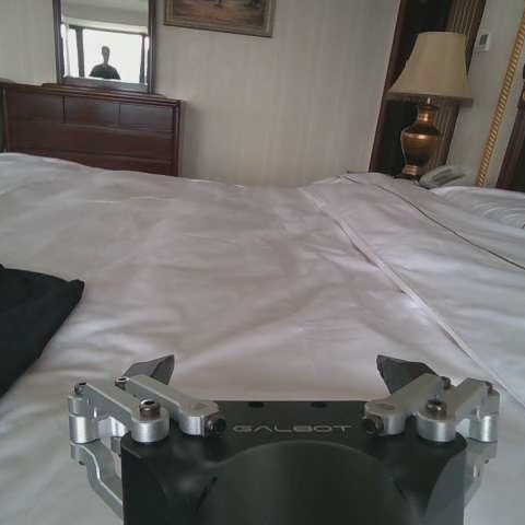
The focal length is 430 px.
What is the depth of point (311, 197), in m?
1.45
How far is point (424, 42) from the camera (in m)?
2.10
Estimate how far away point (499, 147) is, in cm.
200.9
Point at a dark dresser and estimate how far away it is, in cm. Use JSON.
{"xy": [100, 128], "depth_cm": 288.9}
